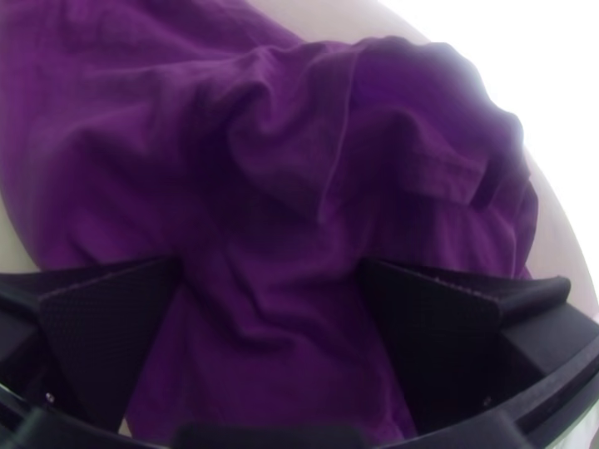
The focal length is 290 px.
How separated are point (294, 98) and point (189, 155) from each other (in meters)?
0.04

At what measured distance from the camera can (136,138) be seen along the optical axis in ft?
0.25

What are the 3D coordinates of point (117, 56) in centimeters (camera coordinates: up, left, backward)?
(7.5, 8.2, -9.4)

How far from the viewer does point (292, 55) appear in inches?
3.36

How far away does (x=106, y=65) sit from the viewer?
0.301 ft

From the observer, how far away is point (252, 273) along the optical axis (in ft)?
0.28

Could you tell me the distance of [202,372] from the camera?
0.08 meters

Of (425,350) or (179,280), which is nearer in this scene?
(425,350)

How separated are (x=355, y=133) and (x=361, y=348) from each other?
0.07m

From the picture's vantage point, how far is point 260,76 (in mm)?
77

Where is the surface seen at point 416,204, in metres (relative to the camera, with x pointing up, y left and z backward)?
(0.006, -0.040, -0.091)

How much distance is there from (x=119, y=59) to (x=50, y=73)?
0.04m

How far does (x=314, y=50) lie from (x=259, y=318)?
0.295ft

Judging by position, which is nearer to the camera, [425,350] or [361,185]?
[425,350]

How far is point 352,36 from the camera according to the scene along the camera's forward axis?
0.526 ft

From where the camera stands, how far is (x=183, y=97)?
77 mm

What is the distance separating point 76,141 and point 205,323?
0.08m

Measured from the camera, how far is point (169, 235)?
3.38 inches

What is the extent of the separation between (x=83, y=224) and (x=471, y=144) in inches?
5.56

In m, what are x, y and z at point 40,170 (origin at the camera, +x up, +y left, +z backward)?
(0.016, 0.093, -0.070)
